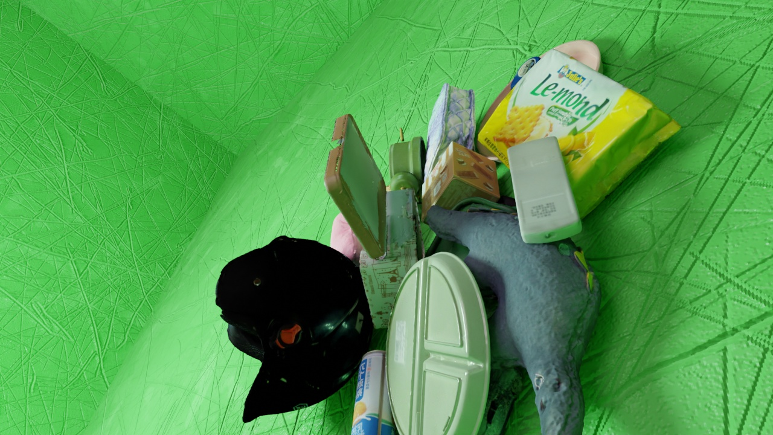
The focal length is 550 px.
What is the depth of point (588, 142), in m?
0.653
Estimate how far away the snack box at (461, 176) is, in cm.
81.0
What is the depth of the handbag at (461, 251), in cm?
72.1
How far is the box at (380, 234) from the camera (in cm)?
75.4
